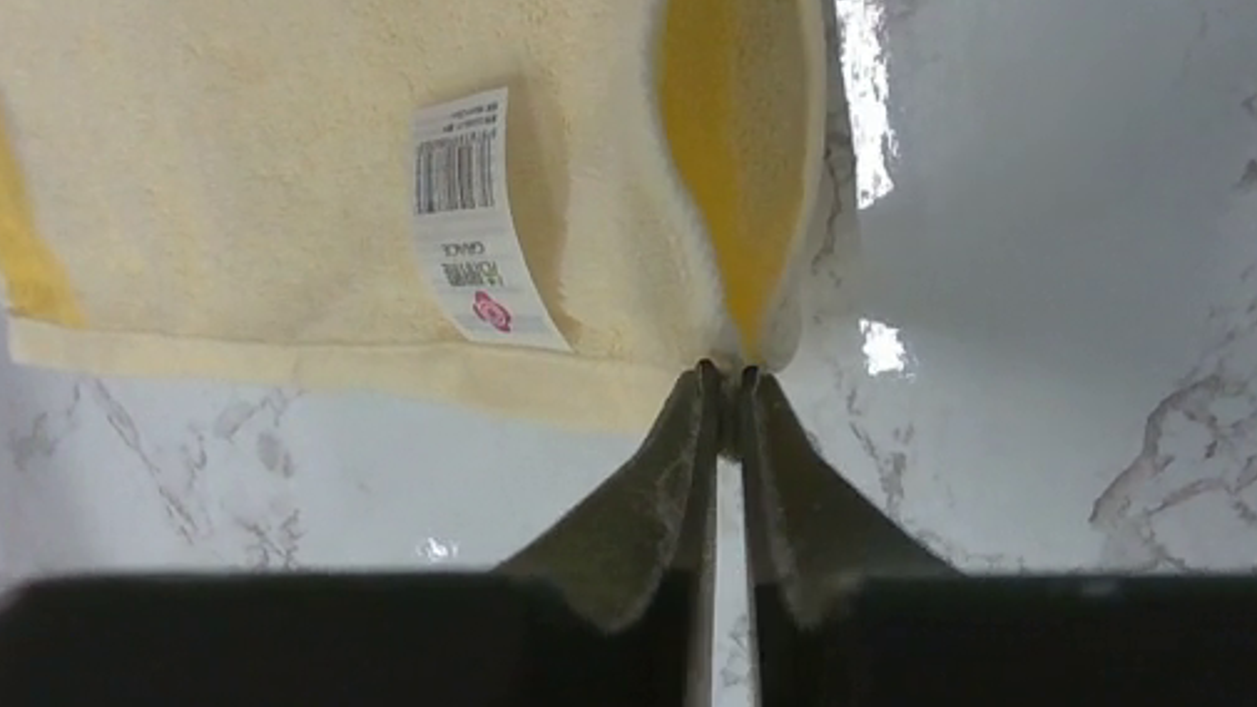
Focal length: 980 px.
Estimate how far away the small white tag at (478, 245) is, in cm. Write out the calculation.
True size ≈ 4.6 cm
Edges: (444, 104), (502, 344)
Size in the image = √((502 - 444)² + (344 - 104)²) = 247 px
Depth = focal length · true size / size in the image = 980 · 4.6 / 247 = 18.3 cm
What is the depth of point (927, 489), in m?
0.170
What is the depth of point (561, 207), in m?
0.169
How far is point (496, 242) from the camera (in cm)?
16.9
